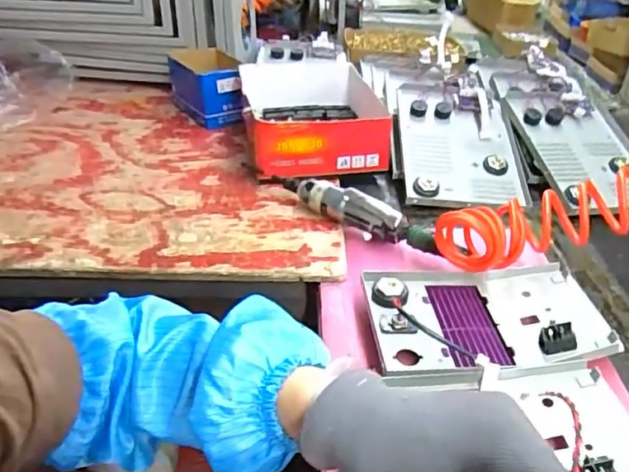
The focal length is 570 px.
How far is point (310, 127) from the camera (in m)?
0.85
